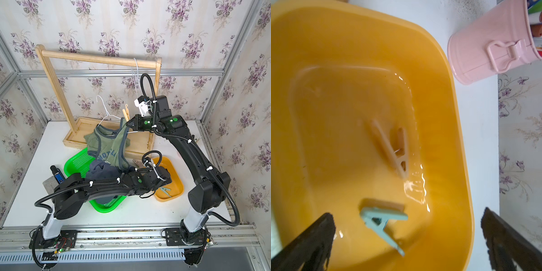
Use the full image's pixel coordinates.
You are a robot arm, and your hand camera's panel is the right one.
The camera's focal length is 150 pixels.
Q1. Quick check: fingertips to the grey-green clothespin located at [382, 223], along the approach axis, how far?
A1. 4.5 centimeters

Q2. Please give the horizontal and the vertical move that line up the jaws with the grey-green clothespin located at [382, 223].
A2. left by 2.9 centimeters; down by 7.0 centimeters

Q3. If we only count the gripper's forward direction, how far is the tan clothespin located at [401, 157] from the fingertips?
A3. 9.5 centimeters

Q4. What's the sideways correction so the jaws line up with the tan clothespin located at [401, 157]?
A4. left by 0.9 centimeters

